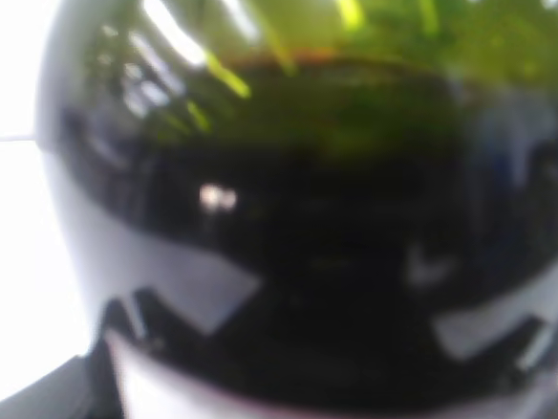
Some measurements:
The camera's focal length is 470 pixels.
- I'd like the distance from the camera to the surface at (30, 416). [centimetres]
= 6.8
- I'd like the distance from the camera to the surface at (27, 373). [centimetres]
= 16.1
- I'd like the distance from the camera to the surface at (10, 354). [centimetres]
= 16.7
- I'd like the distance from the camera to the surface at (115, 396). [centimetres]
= 7.8
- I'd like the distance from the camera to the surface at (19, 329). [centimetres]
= 17.6
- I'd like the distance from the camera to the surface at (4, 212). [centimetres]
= 23.1
